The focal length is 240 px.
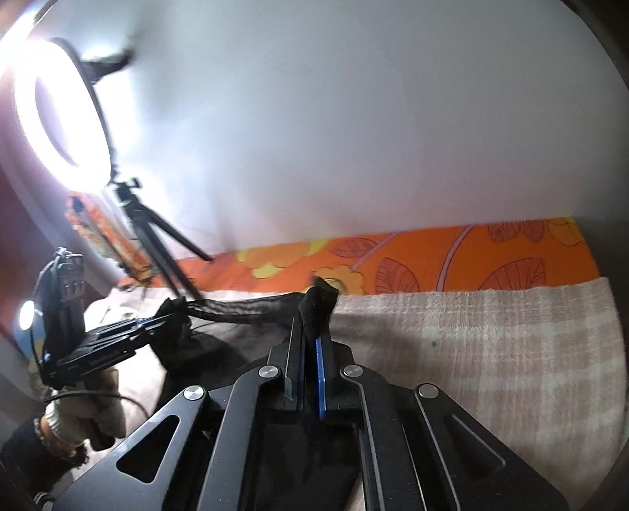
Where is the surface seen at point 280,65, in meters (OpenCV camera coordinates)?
(-0.025, -0.160, 0.148)

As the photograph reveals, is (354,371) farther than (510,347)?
No

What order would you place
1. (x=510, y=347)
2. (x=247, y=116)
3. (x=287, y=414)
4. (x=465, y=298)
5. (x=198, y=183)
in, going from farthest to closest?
(x=198, y=183) → (x=247, y=116) → (x=465, y=298) → (x=510, y=347) → (x=287, y=414)

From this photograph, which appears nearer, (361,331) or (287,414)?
(287,414)

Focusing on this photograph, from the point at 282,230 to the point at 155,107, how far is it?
0.236 metres

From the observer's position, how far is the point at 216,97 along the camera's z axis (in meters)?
0.183

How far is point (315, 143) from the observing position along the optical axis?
202mm

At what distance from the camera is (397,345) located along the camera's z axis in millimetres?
160

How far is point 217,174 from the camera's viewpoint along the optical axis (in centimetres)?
26.6

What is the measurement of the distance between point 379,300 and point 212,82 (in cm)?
25.4

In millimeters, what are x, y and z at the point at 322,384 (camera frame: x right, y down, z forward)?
(4, 41, 72)

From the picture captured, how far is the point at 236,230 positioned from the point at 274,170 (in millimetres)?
134

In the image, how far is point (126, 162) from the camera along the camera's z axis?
0.278m

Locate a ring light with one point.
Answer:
(59,110)

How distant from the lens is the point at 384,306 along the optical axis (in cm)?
18.7

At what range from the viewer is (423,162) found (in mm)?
180

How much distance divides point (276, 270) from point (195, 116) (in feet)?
0.681

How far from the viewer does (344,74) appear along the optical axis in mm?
143
